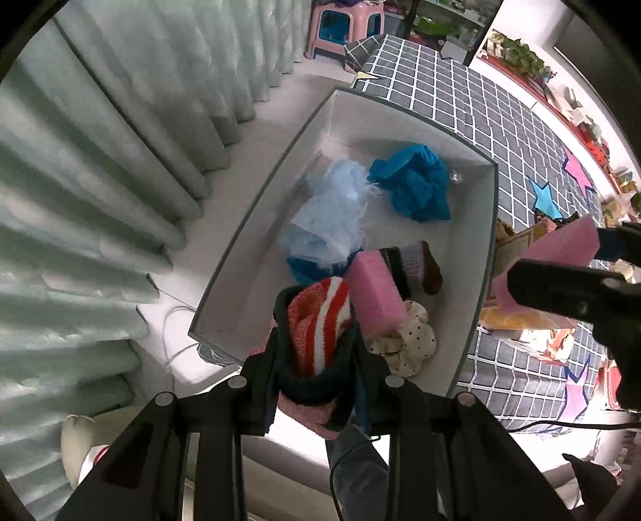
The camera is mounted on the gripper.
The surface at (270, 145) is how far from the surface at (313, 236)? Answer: Approx. 910 millimetres
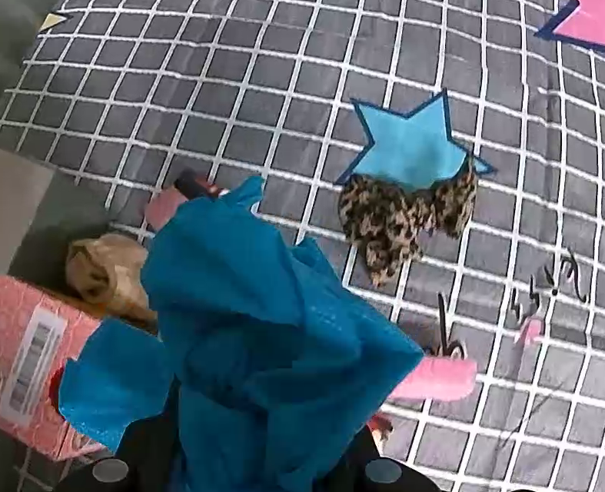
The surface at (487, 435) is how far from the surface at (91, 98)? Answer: Approx. 469 millimetres
